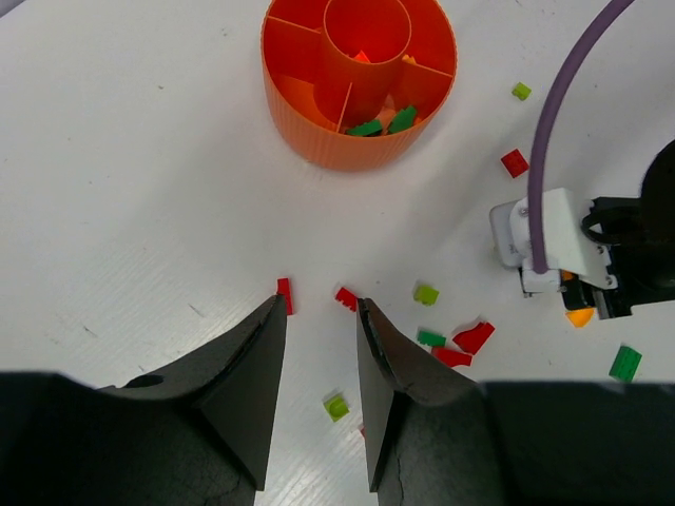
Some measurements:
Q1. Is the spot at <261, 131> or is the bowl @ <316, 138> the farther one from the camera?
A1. the spot at <261, 131>

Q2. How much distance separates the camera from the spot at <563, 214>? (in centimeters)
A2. about 22.7 cm

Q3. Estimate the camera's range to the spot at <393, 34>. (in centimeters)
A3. about 31.1 cm

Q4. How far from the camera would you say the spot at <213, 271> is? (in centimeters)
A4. about 36.0 cm

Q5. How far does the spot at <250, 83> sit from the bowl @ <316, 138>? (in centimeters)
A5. about 13.0 cm

